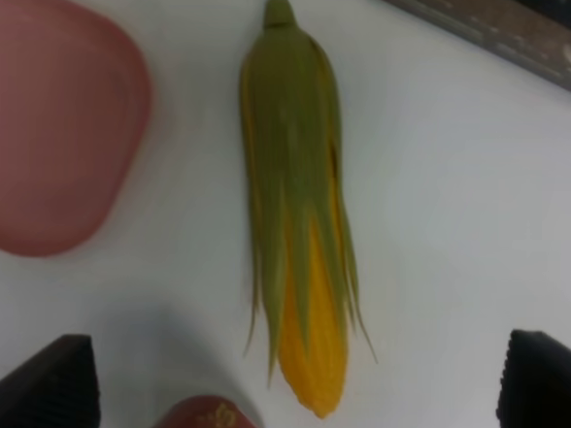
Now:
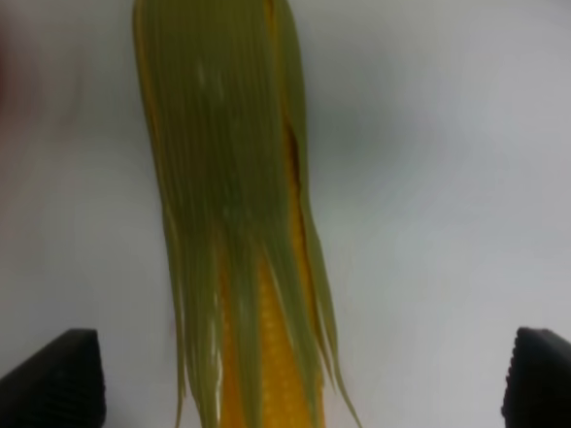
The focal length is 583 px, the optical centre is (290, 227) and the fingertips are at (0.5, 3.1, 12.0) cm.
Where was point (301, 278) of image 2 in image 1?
[334, 240]
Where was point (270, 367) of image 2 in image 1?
[314, 293]
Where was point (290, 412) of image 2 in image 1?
[326, 327]
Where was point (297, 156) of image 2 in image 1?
[335, 160]
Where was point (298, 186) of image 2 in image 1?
[335, 180]
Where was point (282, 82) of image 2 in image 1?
[326, 114]
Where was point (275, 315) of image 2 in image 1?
[319, 258]
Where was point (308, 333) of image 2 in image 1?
[339, 275]
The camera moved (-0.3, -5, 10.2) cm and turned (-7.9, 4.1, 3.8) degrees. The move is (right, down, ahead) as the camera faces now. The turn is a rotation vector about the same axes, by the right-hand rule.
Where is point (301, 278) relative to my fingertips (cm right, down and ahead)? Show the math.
Match in image 1: (334, 240)
Lens distortion: small
Without the rotation = (334, 240) rotated by (7.9, -4.1, -3.8) degrees = (290, 158)
Parallax in y = 158 - 278 = -120 px
Pixels from centre = 158 - 227 = -69 px
Depth = (focal length · move down - pixels from centre · move ahead) / parallax = (583 · (-5) - (-69) · 10.2) / (-120) = (-2915 - (-703.8)) / (-120) = -2211.2 / (-120) = 18.4 cm
Right of the camera = (x - centre x) · depth / focal length = (301 - 290) · 18.4 / 583 = 0.3 cm
Down from the camera = (y - centre y) · depth / focal length = (278 - 227) · 18.4 / 583 = 1.6 cm
From the fingertips = (right, down, depth) - fingertips = (0.3, 1.6, 18.4) - (0.5, 3.1, 12.0) = (-0.2, -1.5, 6.4) cm
Between the fingers? no
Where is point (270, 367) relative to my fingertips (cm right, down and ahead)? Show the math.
Match in image 1: (314, 293)
Lens distortion: small
Without the rotation = (314, 293) rotated by (7.9, -4.1, -3.8) degrees = (274, 212)
Parallax in y = 212 - 367 = -155 px
Pixels from centre = 212 - 227 = -15 px
Depth = (focal length · move down - pixels from centre · move ahead) / parallax = (583 · (-5) - (-15) · 10.2) / (-155) = (-2915 - (-153)) / (-155) = -2762 / (-155) = 17.8 cm
Right of the camera = (x - centre x) · depth / focal length = (270 - 290) · 17.8 / 583 = -0.6 cm
Down from the camera = (y - centre y) · depth / focal length = (367 - 227) · 17.8 / 583 = 4.3 cm
From the fingertips = (right, down, depth) - fingertips = (-0.6, 4.3, 17.8) - (0.5, 3.1, 12.0) = (-1.1, 1.2, 5.8) cm
Between the fingers? no
